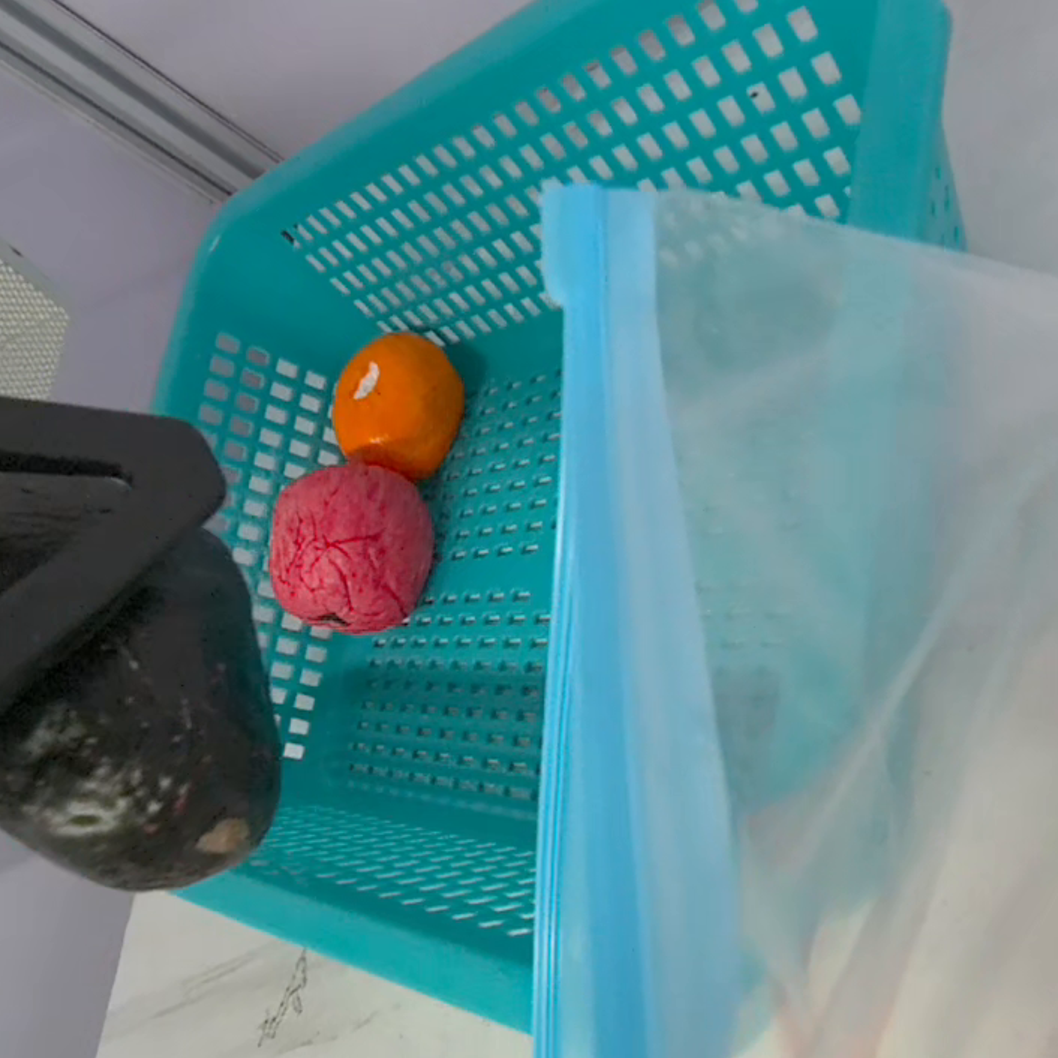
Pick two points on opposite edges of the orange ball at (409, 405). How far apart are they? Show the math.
Physical size ≈ 5.6 cm
Edges: (339, 383), (461, 422)
Size in the image = √((461 − 339)² + (422 − 383)²) = 128 px
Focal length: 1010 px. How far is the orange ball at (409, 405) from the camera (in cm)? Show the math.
Distance from the camera = focal length × physical size / size in the image = 1010 × 5.6 / 128 = 44.2 cm
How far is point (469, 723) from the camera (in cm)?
40.8
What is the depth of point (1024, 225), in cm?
29.3
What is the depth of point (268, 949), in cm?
46.8
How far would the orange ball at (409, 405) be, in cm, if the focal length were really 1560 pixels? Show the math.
Distance from the camera = focal length × physical size / size in the image = 1560 × 5.6 / 128 = 68.2 cm
